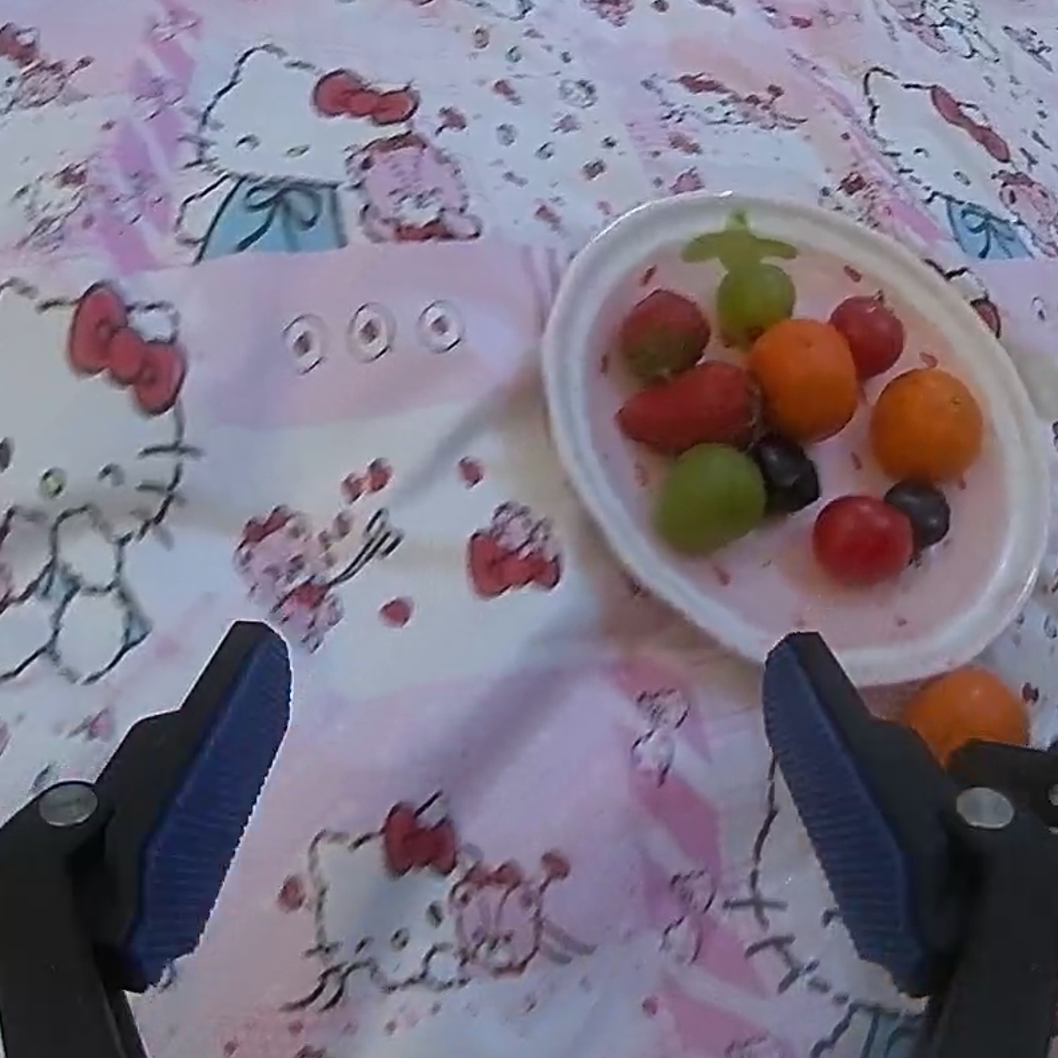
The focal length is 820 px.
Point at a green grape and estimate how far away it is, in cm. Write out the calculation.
Location: (715, 484)
Endpoints: (655, 524), (759, 469)
Size in pixels = √((759 - 655)² + (524 - 469)²) = 118 px
Physical size ≈ 3.6 cm
Depth = focal length × physical size / size in pixels = 820 × 3.6 / 118 = 25.0 cm
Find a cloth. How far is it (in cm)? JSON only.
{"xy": [135, 327], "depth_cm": 23.9}
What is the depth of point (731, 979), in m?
0.181
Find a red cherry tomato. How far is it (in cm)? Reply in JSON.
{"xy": [863, 539], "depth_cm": 24.9}
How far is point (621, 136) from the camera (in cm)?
33.4
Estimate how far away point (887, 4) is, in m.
0.449
